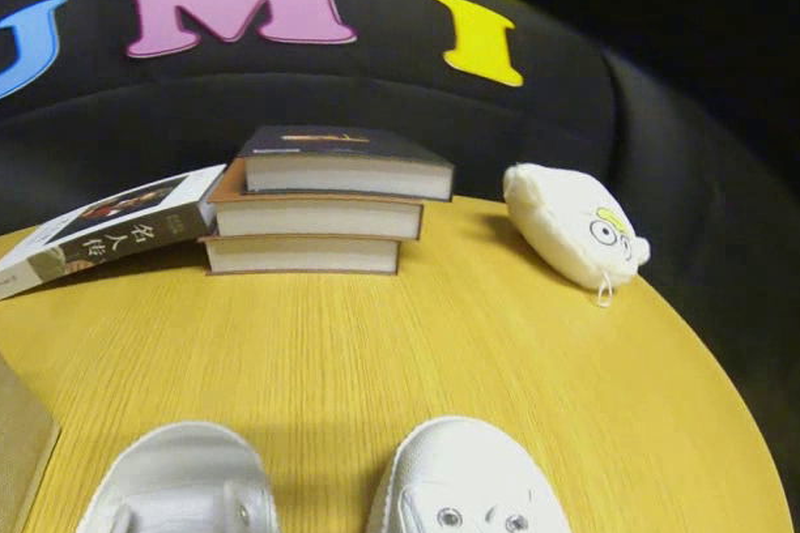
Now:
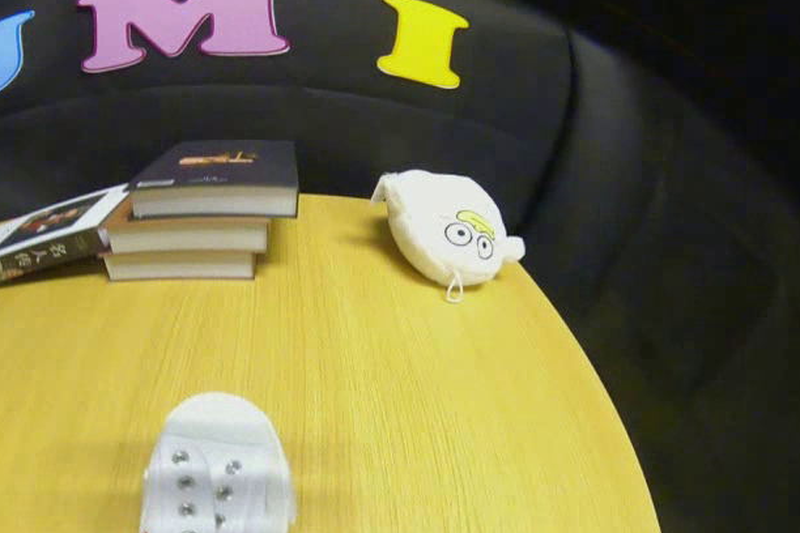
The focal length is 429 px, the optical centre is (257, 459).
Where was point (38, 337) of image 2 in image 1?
[128, 343]
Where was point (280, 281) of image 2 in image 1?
[426, 278]
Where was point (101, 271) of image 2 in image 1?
[198, 262]
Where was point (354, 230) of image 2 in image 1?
[471, 227]
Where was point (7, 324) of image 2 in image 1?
[79, 330]
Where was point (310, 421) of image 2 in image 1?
[535, 448]
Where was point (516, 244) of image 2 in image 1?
[644, 246]
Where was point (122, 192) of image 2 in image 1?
[212, 170]
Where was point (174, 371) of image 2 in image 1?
[343, 384]
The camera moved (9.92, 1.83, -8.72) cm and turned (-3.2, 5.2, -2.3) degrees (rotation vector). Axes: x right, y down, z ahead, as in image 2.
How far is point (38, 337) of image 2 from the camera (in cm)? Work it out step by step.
Match in image 1: (128, 343)
Lens distortion: too large to triangulate
Depth by eye: about 37.4 cm
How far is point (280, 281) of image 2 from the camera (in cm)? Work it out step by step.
Match in image 1: (426, 278)
Lens distortion: too large to triangulate
Depth by eye: about 40.5 cm
